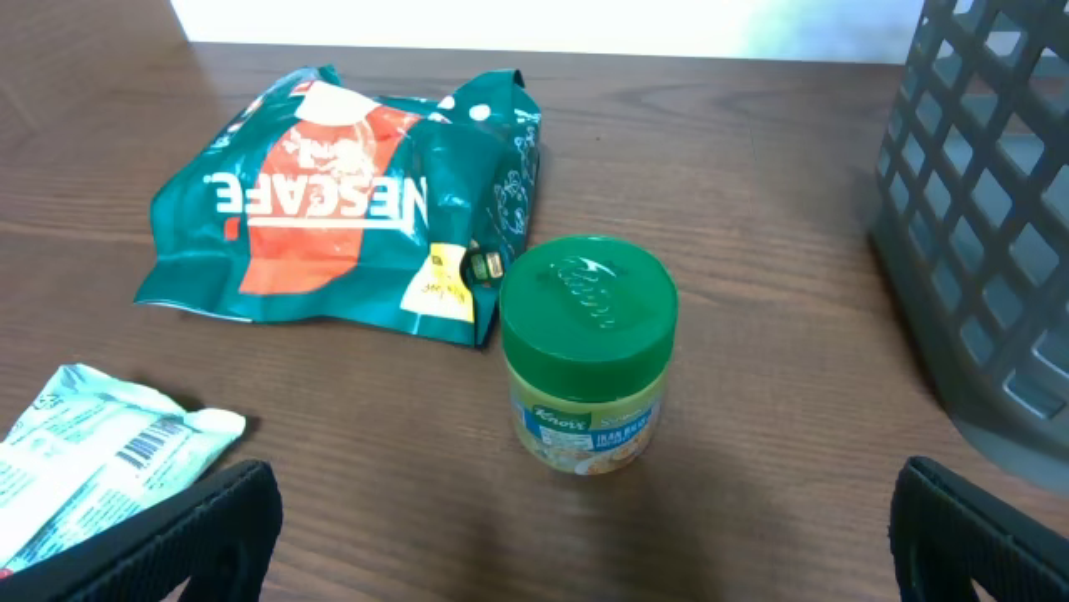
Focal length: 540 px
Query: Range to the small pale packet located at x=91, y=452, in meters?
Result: Measured from the camera, the small pale packet located at x=91, y=452 is 0.213 meters away.
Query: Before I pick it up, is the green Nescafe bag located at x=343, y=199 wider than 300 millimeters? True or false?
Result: false
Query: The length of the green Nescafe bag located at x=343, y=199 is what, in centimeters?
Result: The maximum extent of the green Nescafe bag located at x=343, y=199 is roughly 19.8 centimeters.
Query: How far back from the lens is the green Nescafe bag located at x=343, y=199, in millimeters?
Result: The distance from the camera to the green Nescafe bag located at x=343, y=199 is 291 millimeters.
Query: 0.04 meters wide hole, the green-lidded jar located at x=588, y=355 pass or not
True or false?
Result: false
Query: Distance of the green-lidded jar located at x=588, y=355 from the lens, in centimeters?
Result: In this image, the depth of the green-lidded jar located at x=588, y=355 is roughly 18.1 centimeters.
